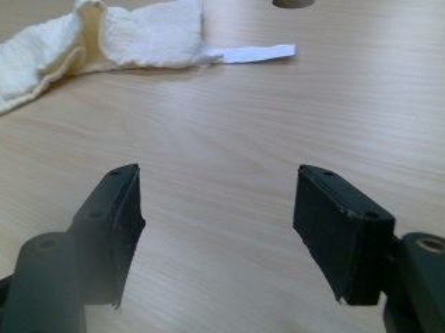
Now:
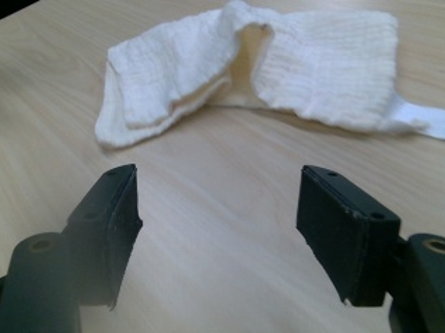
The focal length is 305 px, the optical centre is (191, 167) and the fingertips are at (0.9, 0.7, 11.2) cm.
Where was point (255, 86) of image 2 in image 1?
[105, 52]
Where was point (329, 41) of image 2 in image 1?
[161, 21]
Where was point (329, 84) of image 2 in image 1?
[159, 44]
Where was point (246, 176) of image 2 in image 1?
[103, 109]
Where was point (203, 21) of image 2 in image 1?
[64, 20]
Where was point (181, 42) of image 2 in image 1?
[46, 34]
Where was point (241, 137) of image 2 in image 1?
[99, 89]
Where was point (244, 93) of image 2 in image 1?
[99, 60]
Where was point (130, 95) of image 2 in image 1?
[5, 77]
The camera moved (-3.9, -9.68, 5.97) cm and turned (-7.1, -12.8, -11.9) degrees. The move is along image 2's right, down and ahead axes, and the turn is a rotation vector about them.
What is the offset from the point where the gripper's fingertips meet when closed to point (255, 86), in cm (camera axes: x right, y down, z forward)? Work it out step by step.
Same point in image 1: (105, 52)
Lens distortion: small
Without the rotation = (105, 52) rotated by (7.1, 12.8, 11.9) degrees = (202, 2)
Parallax in y = 2 - 86 = -84 px
Pixels from centre = 2 - 167 = -165 px
Depth = (focal length · move down - pixels from centre · move ahead) / parallax = (305 · (-9.68) - (-165) · 5.97) / (-84) = (-2952.4 - (-985.05)) / (-84) = -1967.35 / (-84) = 23.4 cm
Right of the camera = (x - centre x) · depth / focal length = (255 - 191) · 23.4 / 305 = 4.9 cm
Down from the camera = (y - centre y) · depth / focal length = (86 - 167) · 23.4 / 305 = -6.2 cm
From the fingertips = (right, down, depth) - fingertips = (4.9, -6.2, 23.4) - (0.9, 0.7, 11.2) = (4.0, -6.9, 12.2) cm
If I closed now, would that point be between the fingertips? no
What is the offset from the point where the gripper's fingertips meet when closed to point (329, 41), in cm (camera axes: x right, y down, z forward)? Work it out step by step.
Same point in image 1: (161, 21)
Lens distortion: small
Without the rotation = (161, 21) rotated by (7.1, 12.8, 11.9) degrees = (267, -27)
Parallax in y = -27 - 41 = -68 px
Pixels from centre = -27 - 167 = -194 px
Depth = (focal length · move down - pixels from centre · move ahead) / parallax = (305 · (-9.68) - (-194) · 5.97) / (-68) = (-2952.4 - (-1158.18)) / (-68) = -1794.22 / (-68) = 26.4 cm
Right of the camera ≈ 12.0 cm
Down from the camera ≈ -11.0 cm
From the fingertips = (right, down, depth) - fingertips = (12.0, -11.0, 26.4) - (0.9, 0.7, 11.2) = (11.1, -11.7, 15.2) cm
If I closed now, would that point be between the fingertips? no
